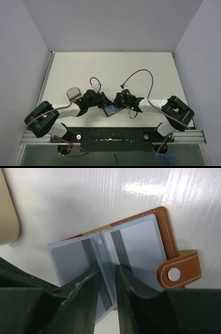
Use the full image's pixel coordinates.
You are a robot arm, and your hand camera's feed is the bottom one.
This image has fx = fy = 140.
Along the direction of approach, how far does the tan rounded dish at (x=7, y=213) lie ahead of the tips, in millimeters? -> 119 mm
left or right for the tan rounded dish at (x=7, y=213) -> Left
